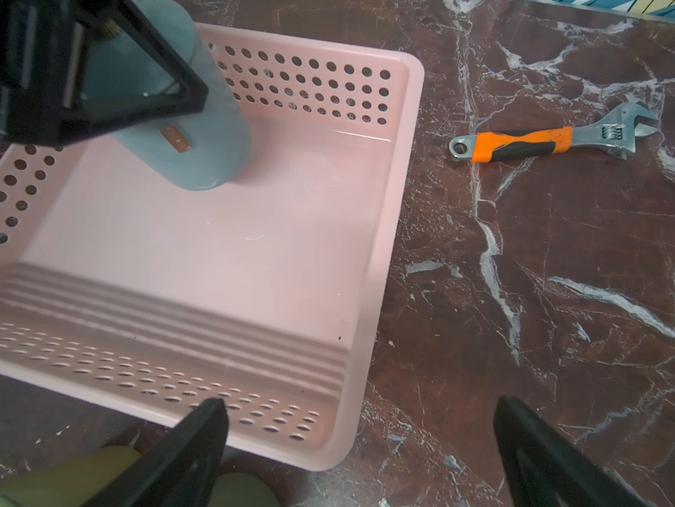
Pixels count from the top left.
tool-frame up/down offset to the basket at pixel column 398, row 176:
5 cm up
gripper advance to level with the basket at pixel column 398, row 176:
12 cm
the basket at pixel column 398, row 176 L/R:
right
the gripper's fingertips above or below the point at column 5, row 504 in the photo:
above
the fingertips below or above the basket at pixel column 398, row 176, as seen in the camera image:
below
